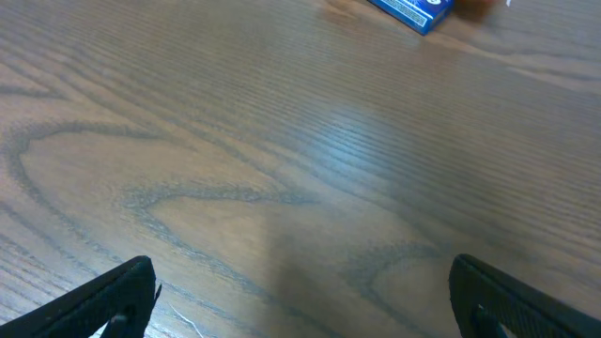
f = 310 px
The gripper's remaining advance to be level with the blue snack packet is 0.216 m.
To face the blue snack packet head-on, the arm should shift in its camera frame up.
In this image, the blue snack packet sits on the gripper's right.
